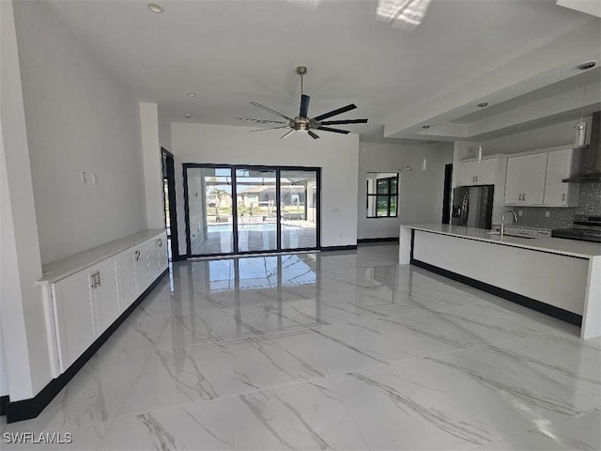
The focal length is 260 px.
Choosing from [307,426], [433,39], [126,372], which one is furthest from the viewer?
[433,39]

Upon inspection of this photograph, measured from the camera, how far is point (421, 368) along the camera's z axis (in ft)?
7.24

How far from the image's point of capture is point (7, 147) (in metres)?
1.61

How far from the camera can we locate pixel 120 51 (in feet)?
9.99

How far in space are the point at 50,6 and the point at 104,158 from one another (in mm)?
1487

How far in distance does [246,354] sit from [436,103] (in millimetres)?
4776

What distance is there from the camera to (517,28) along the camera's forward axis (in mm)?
2686

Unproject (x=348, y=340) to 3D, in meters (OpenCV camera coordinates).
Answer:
(0.49, 1.17, 2.65)

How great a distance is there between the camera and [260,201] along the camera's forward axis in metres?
6.70

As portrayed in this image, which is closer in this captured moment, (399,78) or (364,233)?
(399,78)

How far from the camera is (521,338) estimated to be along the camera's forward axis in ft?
8.79

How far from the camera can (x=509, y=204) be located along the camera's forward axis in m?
5.75

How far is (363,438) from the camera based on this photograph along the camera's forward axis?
5.15 ft

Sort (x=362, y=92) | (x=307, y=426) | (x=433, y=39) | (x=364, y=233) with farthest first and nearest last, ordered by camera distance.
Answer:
(x=364, y=233) > (x=362, y=92) > (x=433, y=39) > (x=307, y=426)

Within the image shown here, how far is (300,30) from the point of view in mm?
2686

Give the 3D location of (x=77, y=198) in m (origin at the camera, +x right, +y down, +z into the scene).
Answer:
(-2.29, -0.27, 2.68)

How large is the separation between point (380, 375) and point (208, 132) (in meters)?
5.94

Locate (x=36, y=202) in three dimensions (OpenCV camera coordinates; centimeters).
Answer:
(-213, -19, 210)

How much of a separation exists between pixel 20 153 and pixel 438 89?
504cm

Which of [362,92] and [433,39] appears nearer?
[433,39]

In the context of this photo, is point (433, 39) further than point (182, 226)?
No

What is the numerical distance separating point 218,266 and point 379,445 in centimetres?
466

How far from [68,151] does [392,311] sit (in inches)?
157
